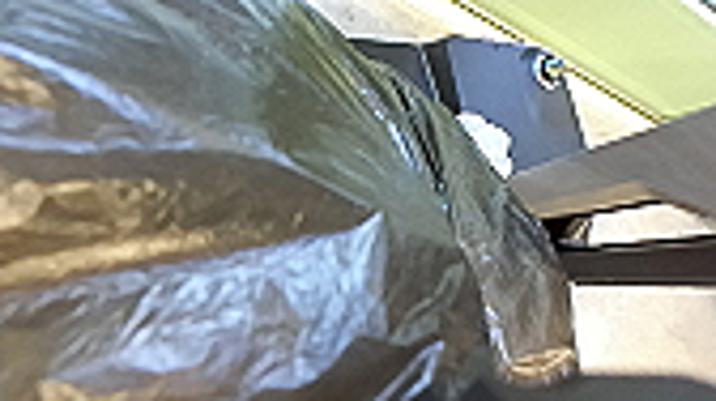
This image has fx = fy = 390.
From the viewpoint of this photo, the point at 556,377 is 15.0 centimeters away.
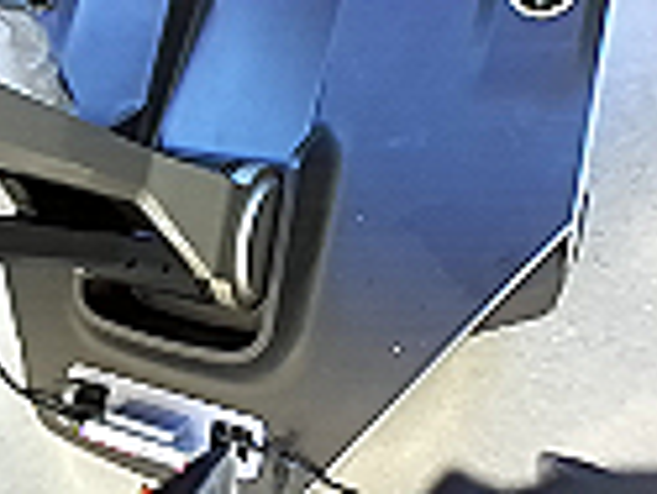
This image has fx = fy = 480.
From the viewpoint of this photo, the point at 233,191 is 34.4 centimeters away.
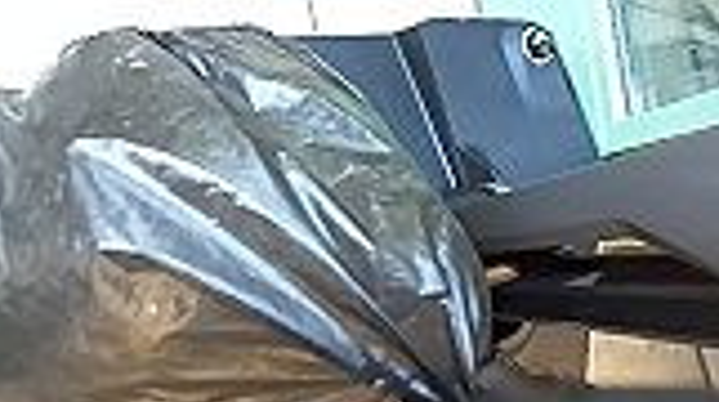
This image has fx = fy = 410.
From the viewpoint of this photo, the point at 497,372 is 11.4 centimeters away.
